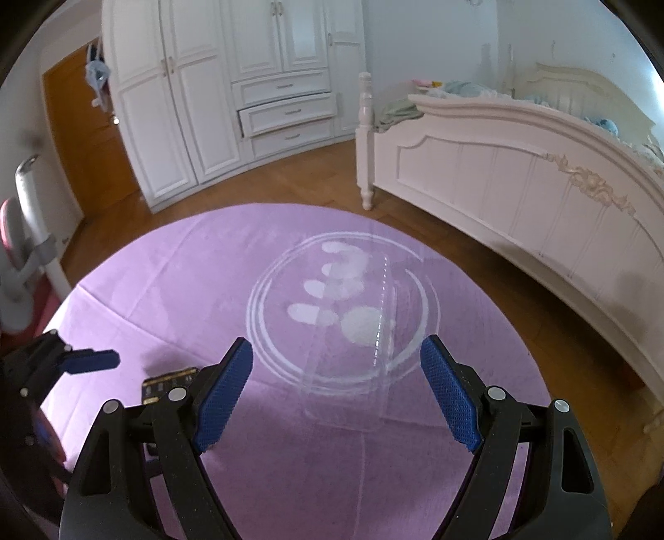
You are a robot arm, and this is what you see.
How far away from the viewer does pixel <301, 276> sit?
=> Roughly 22.1 cm from the viewpoint.
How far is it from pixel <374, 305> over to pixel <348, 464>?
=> It comes to 11.4 cm.
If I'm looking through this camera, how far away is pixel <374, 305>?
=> Roughly 19.1 cm.
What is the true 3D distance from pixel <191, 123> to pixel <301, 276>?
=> I'd say 189.0 cm.
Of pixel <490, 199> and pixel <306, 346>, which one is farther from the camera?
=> Probably pixel <490, 199>.
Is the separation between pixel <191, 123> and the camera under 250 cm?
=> Yes
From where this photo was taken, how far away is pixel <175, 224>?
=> Estimated at 30.2 cm.
